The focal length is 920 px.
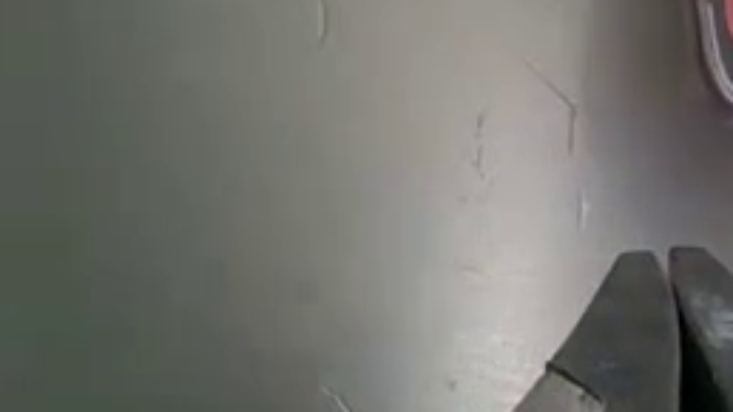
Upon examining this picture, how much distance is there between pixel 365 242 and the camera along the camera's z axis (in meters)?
0.238

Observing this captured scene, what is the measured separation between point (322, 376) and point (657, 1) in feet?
0.475

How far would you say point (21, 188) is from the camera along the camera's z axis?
23.2cm

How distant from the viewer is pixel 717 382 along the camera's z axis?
71 mm

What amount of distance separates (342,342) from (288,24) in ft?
0.275

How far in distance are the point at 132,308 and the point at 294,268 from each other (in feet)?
0.121

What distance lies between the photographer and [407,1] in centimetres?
25.4

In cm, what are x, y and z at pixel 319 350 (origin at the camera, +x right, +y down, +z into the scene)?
(-1.0, 3.4, 23.0)

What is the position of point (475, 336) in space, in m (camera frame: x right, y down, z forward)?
(0.028, 0.033, 0.235)

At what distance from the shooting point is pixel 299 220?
0.237m

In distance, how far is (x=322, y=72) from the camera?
247 mm

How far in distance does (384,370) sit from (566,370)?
160 millimetres

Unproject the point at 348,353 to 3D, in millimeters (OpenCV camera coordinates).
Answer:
(-3, 35, 231)

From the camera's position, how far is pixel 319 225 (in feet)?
0.778

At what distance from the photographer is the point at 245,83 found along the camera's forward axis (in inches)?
9.59

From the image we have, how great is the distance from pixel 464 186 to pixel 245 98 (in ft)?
0.197

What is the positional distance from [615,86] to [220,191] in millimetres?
111

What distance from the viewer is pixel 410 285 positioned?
0.775 ft
